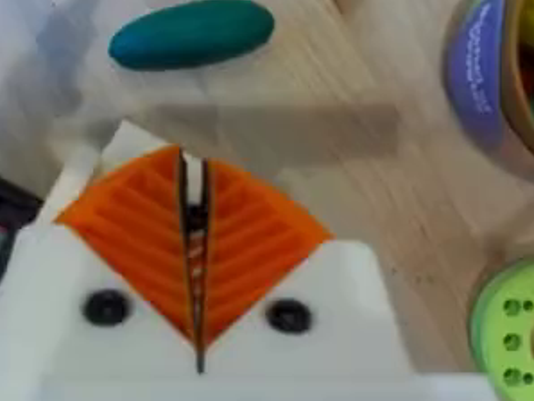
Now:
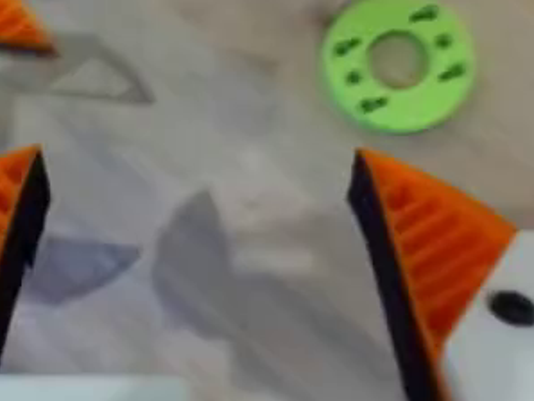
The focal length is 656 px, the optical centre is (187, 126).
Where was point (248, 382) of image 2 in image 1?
out of view
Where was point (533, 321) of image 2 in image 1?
on the gripper
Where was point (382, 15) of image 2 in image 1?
out of view
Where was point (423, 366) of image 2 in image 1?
on the gripper
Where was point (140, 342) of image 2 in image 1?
out of view
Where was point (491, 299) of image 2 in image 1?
on the gripper
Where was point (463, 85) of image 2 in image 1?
out of view
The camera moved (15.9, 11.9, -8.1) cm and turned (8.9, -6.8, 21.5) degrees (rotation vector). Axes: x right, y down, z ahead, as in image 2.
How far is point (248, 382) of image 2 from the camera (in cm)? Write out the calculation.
Match in image 1: out of view, so can't triangulate
Depth by eye ≈ 40.4 cm
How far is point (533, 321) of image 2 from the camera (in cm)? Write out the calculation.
Match in image 1: it moves with the camera, so can't triangulate
Depth by eye ≈ 11.7 cm
